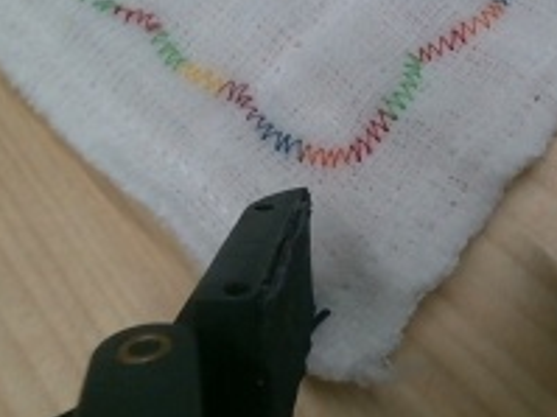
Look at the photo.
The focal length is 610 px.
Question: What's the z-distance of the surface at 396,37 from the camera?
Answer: 123 mm

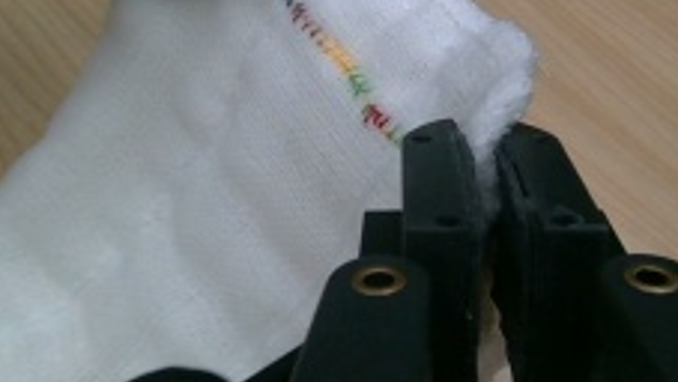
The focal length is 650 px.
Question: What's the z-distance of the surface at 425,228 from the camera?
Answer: 75 mm

